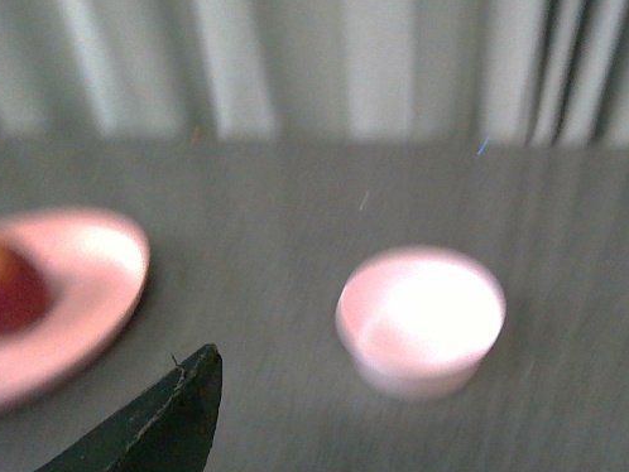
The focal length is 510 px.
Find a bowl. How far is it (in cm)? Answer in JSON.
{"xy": [419, 317], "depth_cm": 42.1}
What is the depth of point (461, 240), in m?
0.512
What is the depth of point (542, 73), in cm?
63.7
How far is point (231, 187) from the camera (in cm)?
59.4
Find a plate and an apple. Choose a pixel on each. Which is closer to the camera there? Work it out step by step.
Plate: pixel (72, 303), depth ≈ 42.4 cm
Apple: pixel (9, 292), depth ≈ 37.6 cm
Comparison: 37.6 < 42.4
Answer: apple
